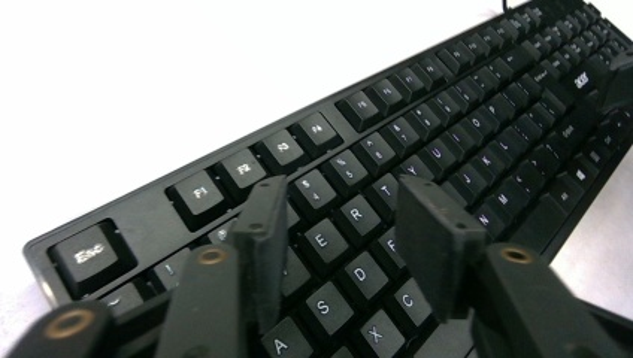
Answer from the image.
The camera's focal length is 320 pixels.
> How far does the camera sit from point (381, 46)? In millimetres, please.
around 213 mm
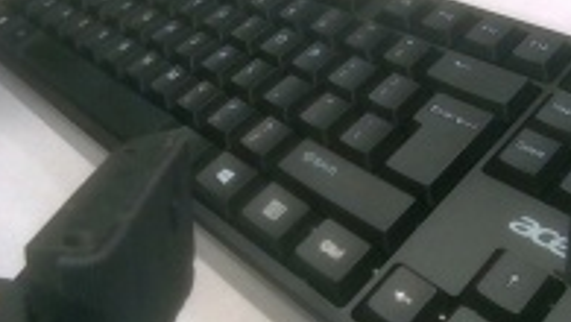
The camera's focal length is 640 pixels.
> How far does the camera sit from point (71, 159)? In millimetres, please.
around 261 mm
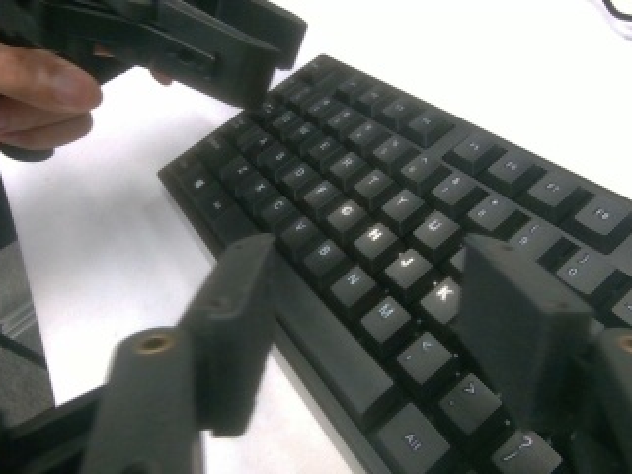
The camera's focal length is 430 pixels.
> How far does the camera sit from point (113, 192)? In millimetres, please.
around 277 mm
